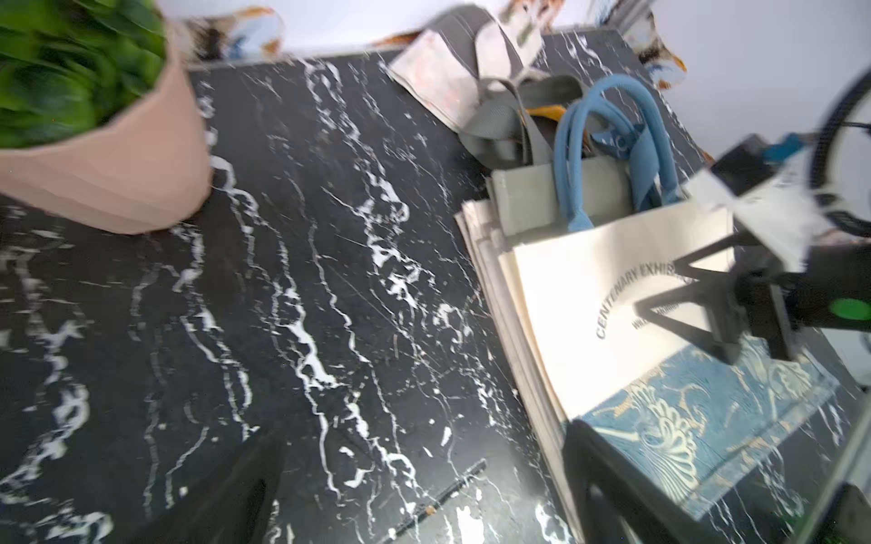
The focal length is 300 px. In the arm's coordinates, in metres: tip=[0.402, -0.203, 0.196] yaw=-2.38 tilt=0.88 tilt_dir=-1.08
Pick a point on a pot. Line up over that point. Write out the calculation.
Pot: at (118, 154)
Going straight down, the gripper lands at: (359, 408)
Gap right in the image ≈ -0.152 m
Gap up in the image ≈ 0.129 m
Image right, in the arm's axes = (cos(yaw), sin(yaw)) = (cos(-2.38), sin(-2.38)) = (-0.724, -0.690)
Image up, in the arm's axes = (-sin(yaw), cos(yaw)) = (0.690, -0.724)
Move = gap right × image right + gap up × image up = -0.152 × (-0.724, -0.690) + 0.129 × (0.690, -0.724) = (0.199, 0.011) m
Goal = tip + move = (0.402, -0.203) + (0.199, 0.011) = (0.601, -0.192) m
Distance to move = √(0.199² + 0.011²) = 0.199 m
Already lined up (within 0.02 m)? 0.199 ≥ 0.02, so no
